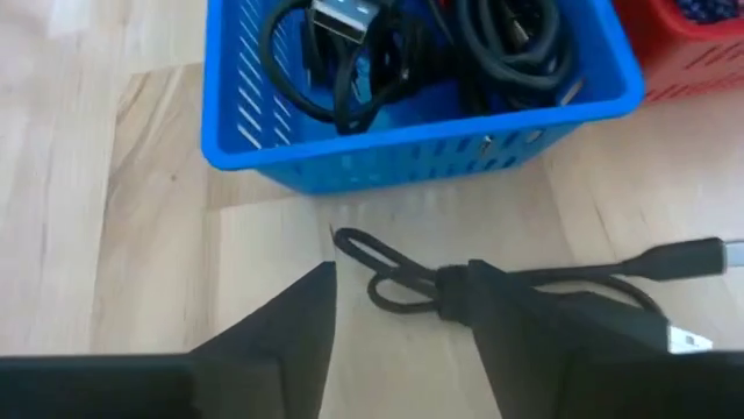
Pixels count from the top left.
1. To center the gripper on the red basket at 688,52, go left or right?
Relative to the gripper, the red basket at 688,52 is on the right.
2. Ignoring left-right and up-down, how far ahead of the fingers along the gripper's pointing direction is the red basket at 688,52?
The along-axis distance from the fingertips to the red basket at 688,52 works out to 1.9 centimeters.
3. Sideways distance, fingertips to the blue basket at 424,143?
I need to move sideways to line up with the blue basket at 424,143, and the move is 0.4 centimeters right.
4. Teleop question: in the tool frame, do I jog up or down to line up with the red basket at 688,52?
In the tool frame, pointing straight at the red basket at 688,52 requires the gripper to move up.
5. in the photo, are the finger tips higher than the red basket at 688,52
No.
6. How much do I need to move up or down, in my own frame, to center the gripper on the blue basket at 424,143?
Relative to where the jaws point in the wrist view, the blue basket at 424,143 is 3.8 centimeters up.
